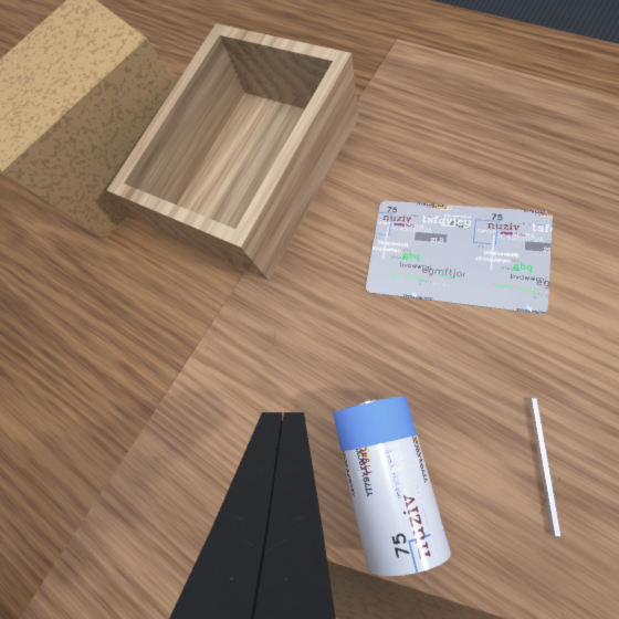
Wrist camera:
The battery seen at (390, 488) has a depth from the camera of 149 mm.
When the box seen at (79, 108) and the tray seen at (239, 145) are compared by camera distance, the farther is the tray.
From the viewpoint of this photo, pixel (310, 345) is 206 mm away.
